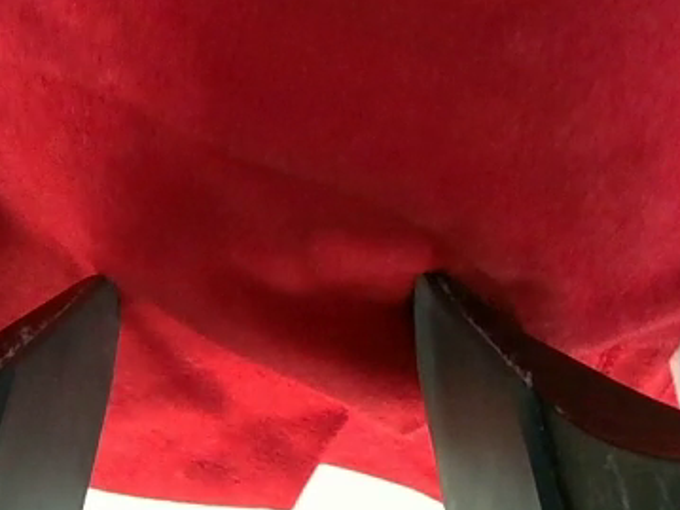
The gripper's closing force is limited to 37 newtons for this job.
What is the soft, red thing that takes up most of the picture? It is a piece of red cloth, possibly a garment.
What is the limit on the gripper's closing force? The closing force is limited to 37 newtons.
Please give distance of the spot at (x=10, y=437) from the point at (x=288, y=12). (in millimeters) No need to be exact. 70 mm
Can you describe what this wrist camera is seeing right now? Red fabric with soft folds and shadows fills most of the view. Two dark gripper fingers reach in from the lower left and lower right, and a white surface shows along the bottom edge.
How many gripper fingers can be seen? Two fingers.
